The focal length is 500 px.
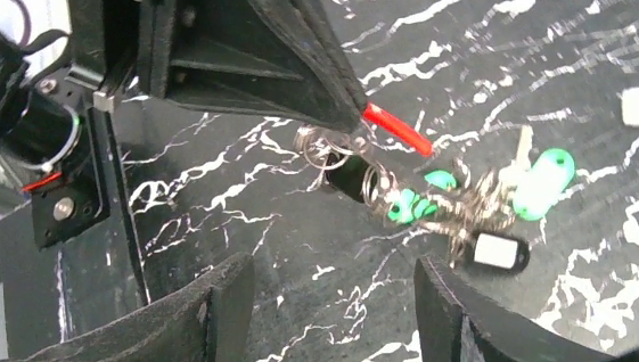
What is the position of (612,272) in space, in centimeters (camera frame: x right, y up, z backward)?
(16.7, -5.2, -26.7)

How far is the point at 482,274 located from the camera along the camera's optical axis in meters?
0.29

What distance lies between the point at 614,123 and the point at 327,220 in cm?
19.8

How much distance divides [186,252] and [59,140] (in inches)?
6.53

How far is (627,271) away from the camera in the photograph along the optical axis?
264 mm

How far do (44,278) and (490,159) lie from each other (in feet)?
1.19

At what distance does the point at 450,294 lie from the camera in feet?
0.34

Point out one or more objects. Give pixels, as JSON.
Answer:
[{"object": "keyring", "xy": [363, 161]}]

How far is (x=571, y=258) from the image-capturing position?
0.912 feet

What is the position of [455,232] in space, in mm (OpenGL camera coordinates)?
(87, -33, -308)

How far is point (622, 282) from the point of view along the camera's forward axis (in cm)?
26.3

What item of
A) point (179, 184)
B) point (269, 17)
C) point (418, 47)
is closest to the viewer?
point (269, 17)

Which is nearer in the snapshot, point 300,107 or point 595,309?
point 300,107

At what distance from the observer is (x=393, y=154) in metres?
0.35

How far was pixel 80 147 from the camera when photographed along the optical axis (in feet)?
1.49

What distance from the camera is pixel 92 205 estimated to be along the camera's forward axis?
426 mm

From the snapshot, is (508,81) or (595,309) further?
(508,81)

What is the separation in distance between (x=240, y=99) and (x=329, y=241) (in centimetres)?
16.3
